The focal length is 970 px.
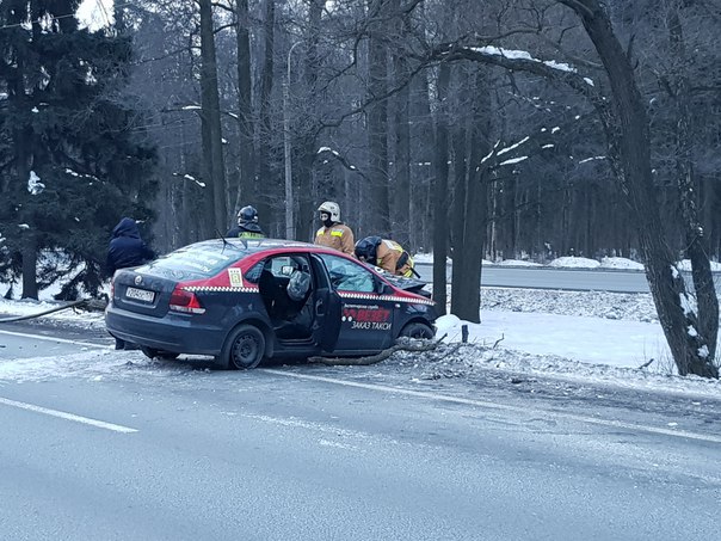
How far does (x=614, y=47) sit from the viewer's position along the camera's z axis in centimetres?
1348

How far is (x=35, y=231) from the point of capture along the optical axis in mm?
24641

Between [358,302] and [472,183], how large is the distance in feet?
49.0

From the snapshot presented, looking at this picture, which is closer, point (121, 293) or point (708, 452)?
point (708, 452)

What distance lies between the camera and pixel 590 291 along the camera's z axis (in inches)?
1369

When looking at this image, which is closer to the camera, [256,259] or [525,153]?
[256,259]

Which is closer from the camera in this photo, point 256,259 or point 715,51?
point 256,259

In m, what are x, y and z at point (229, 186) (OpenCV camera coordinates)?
(-6.28, -4.02, 46.75)

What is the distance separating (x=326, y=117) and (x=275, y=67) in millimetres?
8139

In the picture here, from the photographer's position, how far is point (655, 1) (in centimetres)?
1600

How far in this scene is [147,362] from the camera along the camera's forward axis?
11.8 meters

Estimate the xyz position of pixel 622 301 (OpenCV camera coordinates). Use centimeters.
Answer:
(876, 104, 3253)

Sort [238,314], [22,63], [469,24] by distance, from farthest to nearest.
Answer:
[22,63], [469,24], [238,314]

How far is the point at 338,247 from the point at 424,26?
412cm

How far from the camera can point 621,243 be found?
63750mm

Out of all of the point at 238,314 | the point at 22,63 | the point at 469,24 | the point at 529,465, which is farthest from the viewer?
the point at 22,63

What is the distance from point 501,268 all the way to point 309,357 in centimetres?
3956

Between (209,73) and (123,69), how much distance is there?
7.43 ft

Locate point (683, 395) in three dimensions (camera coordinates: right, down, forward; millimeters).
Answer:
(3509, 1362, 10570)

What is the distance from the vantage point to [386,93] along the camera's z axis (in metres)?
15.4

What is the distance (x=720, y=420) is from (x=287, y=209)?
1568cm

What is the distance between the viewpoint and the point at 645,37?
634 inches

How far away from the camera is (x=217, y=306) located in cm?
1084
